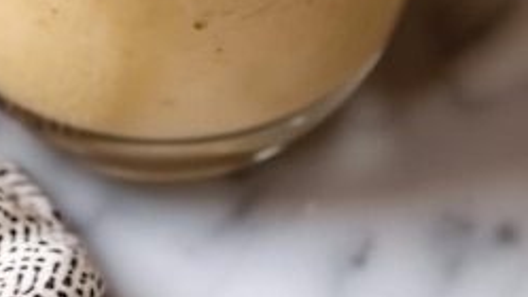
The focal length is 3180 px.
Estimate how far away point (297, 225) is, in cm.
48.6
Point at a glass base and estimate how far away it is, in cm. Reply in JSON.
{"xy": [187, 147], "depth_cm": 48.3}
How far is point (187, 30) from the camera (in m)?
0.455
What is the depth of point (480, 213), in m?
0.487
